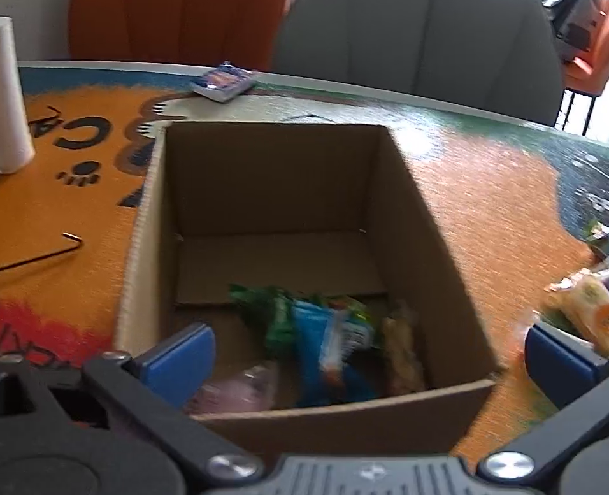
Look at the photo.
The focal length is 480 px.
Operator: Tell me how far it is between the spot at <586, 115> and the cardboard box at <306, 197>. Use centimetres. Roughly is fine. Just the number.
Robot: 195
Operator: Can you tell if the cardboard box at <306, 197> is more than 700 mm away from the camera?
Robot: no
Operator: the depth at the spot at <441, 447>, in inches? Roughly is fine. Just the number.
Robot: 8
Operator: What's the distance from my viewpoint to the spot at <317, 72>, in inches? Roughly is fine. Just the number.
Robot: 27
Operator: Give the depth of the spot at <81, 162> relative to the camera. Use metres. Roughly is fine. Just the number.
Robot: 0.42
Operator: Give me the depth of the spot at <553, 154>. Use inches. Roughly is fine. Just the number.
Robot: 20
